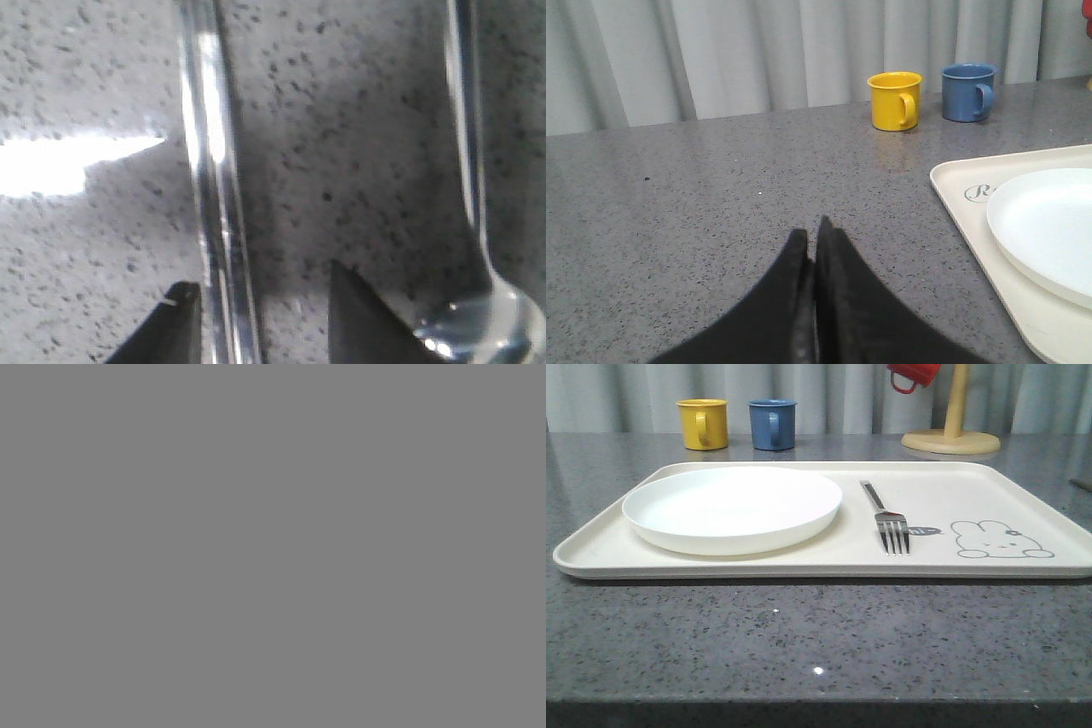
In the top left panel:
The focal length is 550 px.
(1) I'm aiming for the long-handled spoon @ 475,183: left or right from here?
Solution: right
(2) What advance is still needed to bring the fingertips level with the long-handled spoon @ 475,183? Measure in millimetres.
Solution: ~33 mm
